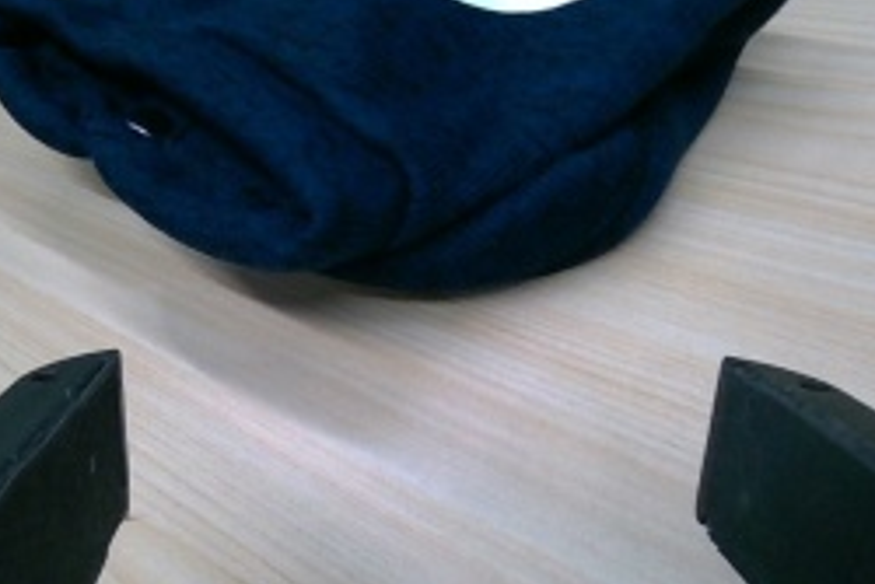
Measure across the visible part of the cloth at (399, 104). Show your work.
Real size ~ 19.2 cm
Edge pixels: (8, 104), (715, 104)
Size in pixels = 715 - 8 = 707 px
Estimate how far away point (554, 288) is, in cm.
17.6
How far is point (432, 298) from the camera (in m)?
0.18
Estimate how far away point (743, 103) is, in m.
0.21
